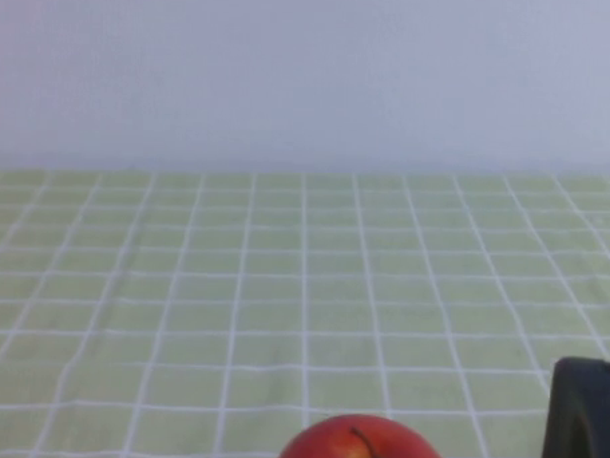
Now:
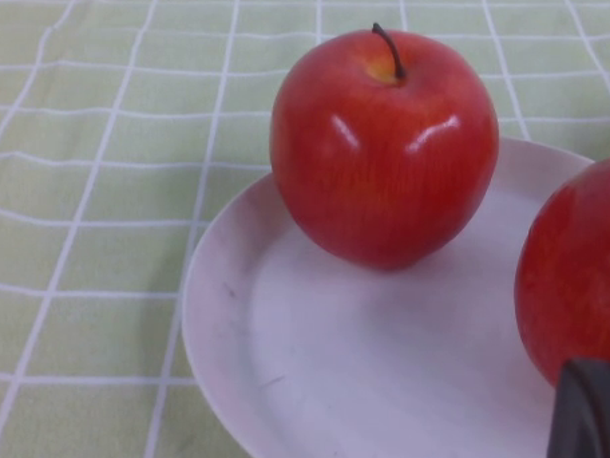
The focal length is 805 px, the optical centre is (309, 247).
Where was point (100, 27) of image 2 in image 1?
[112, 360]
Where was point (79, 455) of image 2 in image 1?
out of view
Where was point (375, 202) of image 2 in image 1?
out of view
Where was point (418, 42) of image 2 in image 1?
[391, 428]
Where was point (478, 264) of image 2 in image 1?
out of view
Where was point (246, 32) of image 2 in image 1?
[241, 365]
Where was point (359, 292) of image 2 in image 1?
out of view
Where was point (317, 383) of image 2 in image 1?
out of view
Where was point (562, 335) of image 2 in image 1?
out of view
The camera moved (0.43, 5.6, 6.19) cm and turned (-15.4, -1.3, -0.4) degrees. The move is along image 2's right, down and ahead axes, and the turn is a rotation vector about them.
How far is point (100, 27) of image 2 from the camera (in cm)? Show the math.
Match in image 1: (112, 360)
Lens distortion: small
With the camera's turn undone = (112, 360) rotated by (15.4, 1.3, 0.4) degrees = (132, 141)
Disparity in y = 141 - 27 = 114 px
Pixels from centre = 141 - 247 = -106 px
Depth = (focal length · move down - pixels from centre · move ahead) / disparity = (805 · 5.6 - (-106) · 6.19) / 114 = (4508 - (-656.14)) / 114 = 5164.14 / 114 = 45.3 cm
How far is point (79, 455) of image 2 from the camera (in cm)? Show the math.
Match in image 1: out of view, so can't triangulate
Estimated depth ≈ 24.8 cm
